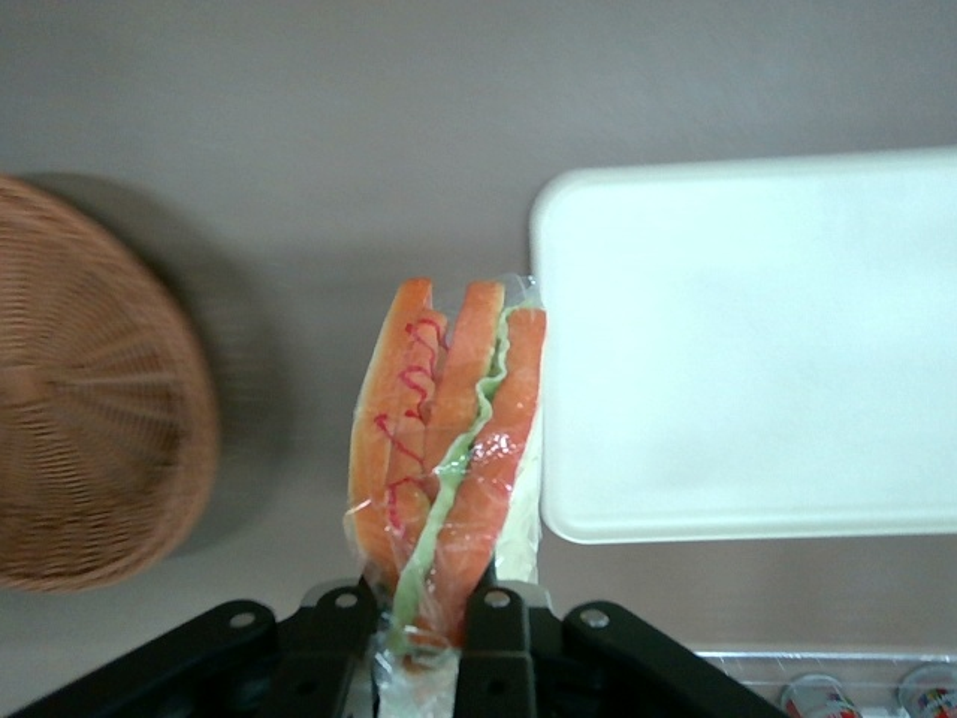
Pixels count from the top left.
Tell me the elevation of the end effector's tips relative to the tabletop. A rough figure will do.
0.25m
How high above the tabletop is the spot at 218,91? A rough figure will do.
0.00m
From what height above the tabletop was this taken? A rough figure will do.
0.39m
